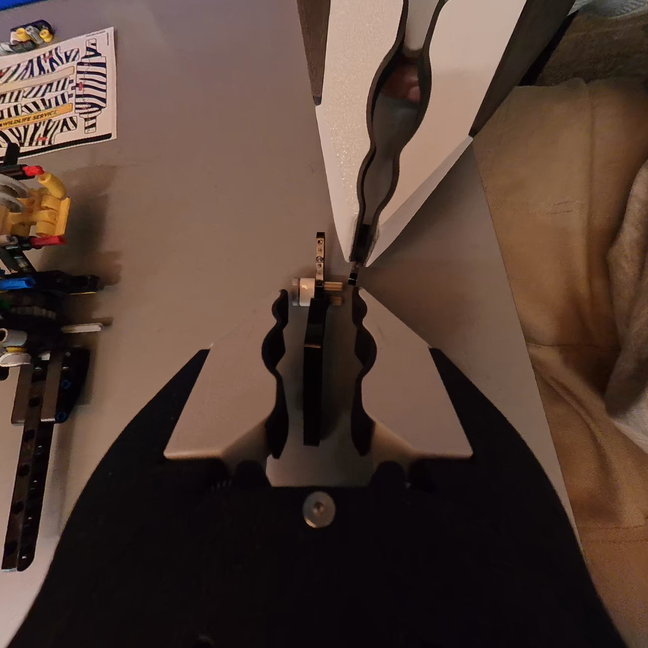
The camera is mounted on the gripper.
What's the depth to the point at (x=223, y=5)?
21.1 centimeters
What is the Euclidean distance between the point at (x=223, y=5) and the point at (x=358, y=122)?
21.8 centimeters
Is the point at (x=636, y=307) more remote from the camera than the point at (x=585, y=272)? Reply YES or NO.
NO
Let me know the depth of the point at (x=358, y=122).
10.6 centimeters
Report the depth value at the point at (x=565, y=326).
19.2 centimeters
Using depth, how far is the point at (x=565, y=326) from the point at (x=315, y=199)?
19.4 centimeters
